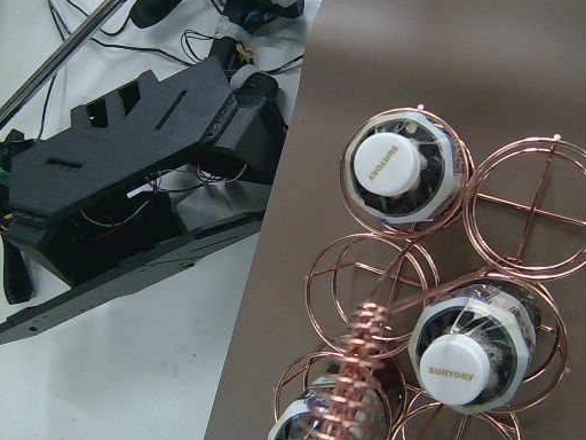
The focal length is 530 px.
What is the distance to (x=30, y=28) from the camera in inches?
29.83

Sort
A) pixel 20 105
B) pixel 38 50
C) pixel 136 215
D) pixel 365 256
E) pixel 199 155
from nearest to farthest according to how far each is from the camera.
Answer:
pixel 365 256 < pixel 199 155 < pixel 136 215 < pixel 20 105 < pixel 38 50

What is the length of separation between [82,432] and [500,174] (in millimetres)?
634

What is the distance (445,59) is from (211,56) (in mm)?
272

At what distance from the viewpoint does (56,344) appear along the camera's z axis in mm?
747

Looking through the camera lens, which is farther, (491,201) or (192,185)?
(192,185)

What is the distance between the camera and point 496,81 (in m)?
0.43

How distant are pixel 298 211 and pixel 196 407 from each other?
0.31 metres

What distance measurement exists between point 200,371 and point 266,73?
365 mm

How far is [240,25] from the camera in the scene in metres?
0.60

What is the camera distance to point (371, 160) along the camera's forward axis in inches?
10.69

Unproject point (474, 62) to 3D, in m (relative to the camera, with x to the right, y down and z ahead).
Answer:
(0.151, -0.132, 0.441)

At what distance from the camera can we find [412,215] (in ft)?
0.99

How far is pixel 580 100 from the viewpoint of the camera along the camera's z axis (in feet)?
1.35

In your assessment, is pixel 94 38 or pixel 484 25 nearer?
pixel 484 25

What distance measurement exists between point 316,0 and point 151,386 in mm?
512

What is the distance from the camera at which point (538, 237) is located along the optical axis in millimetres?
424

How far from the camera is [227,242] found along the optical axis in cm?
58.2

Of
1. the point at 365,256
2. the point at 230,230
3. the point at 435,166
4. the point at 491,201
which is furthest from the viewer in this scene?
the point at 230,230

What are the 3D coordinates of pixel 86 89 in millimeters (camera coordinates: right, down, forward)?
(-276, -174, 720)

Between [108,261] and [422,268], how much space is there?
0.35 metres

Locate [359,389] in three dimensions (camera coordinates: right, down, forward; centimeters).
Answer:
(3.7, 9.3, 29.3)
